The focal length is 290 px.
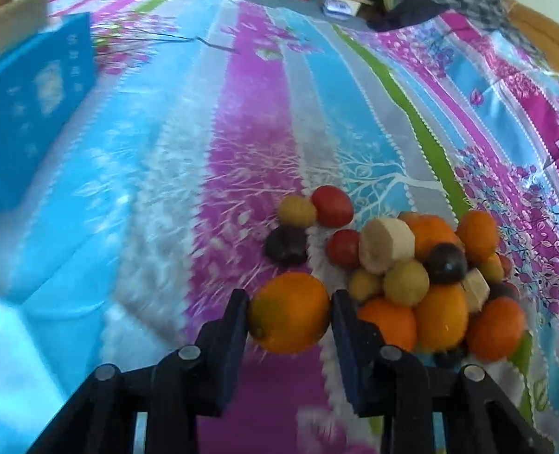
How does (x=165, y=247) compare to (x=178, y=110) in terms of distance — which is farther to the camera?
(x=178, y=110)

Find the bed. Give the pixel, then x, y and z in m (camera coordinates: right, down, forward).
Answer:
[243, 131], at (-0.027, -0.072, 0.208)

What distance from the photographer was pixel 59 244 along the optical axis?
114 millimetres

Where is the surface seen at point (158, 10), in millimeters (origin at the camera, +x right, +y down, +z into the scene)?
(-205, -367, 346)

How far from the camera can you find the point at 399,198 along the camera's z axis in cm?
21.8

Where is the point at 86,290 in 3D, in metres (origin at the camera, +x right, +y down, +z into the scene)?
(-0.090, 0.029, 0.108)

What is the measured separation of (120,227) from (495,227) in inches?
9.27

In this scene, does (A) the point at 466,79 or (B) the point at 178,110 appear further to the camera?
(A) the point at 466,79

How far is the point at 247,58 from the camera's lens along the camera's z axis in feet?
0.951

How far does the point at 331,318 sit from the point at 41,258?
0.463 feet

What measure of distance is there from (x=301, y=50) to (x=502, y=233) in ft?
1.163

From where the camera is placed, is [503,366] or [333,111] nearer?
[503,366]

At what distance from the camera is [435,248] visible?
127 mm

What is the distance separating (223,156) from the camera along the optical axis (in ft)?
0.612

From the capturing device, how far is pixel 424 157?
0.271 meters

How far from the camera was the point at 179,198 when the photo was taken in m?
0.156

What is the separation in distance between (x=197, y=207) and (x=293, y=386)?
10.8cm

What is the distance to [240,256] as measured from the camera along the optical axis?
5.88 inches
